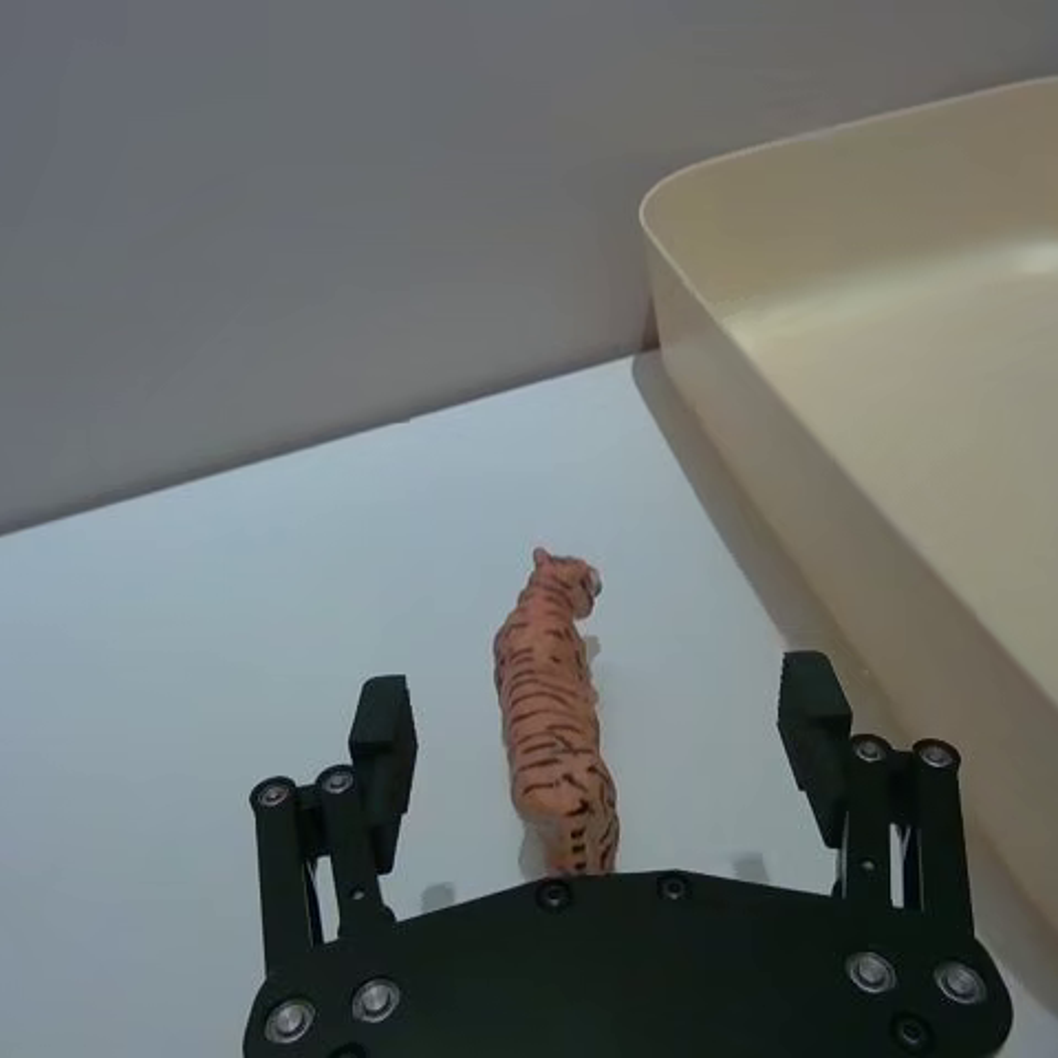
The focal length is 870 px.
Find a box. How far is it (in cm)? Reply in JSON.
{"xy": [836, 144], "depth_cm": 37.2}
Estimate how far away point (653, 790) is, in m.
0.249
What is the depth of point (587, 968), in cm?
10.8
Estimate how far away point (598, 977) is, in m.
0.107
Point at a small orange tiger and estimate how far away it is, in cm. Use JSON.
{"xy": [554, 726], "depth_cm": 21.1}
